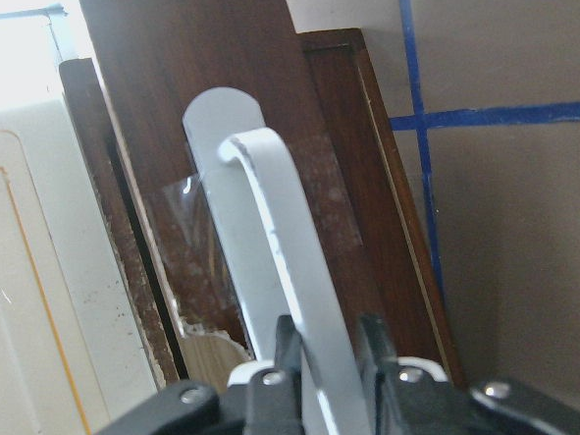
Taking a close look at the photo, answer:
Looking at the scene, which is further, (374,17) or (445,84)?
(374,17)

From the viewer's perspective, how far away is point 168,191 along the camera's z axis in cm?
17.5

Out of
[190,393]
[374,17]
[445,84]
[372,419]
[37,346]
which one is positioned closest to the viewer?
[190,393]

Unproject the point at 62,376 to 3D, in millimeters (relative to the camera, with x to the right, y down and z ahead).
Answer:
(-124, 87, 250)

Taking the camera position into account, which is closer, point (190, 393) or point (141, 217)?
point (190, 393)

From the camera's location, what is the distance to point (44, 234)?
0.25m

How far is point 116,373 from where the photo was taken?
0.849ft

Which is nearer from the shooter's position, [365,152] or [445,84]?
[445,84]

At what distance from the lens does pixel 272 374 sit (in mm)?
110

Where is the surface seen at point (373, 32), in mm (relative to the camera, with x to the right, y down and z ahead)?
(58, -129, 322)

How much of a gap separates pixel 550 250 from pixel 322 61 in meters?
0.19

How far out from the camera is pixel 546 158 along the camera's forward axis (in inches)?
9.23

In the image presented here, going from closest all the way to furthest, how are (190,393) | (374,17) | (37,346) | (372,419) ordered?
1. (190,393)
2. (372,419)
3. (37,346)
4. (374,17)

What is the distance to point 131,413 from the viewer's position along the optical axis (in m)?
0.10

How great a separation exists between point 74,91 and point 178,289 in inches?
5.91

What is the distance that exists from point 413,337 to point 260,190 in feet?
0.76

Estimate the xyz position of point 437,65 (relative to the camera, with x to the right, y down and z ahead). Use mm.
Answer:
(90, -93, 280)

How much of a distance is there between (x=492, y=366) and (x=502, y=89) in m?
0.19

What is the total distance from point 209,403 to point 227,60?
0.13 metres

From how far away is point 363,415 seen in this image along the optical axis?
0.459ft

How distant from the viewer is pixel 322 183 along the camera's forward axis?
0.19 metres

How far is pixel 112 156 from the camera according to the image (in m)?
0.26

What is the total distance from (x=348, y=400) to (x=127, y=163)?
115mm
